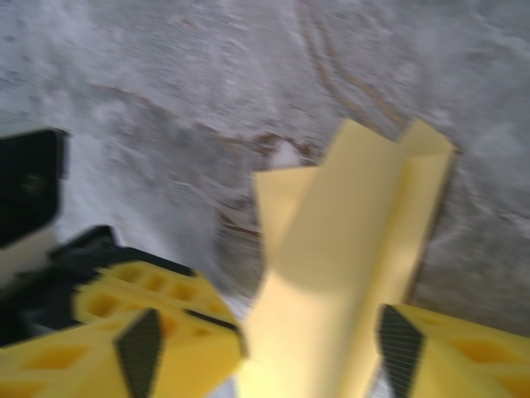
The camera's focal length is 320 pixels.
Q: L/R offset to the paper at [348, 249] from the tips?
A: Right by 0.024 meters.
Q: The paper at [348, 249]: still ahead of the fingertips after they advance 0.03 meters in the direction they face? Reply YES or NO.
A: NO.
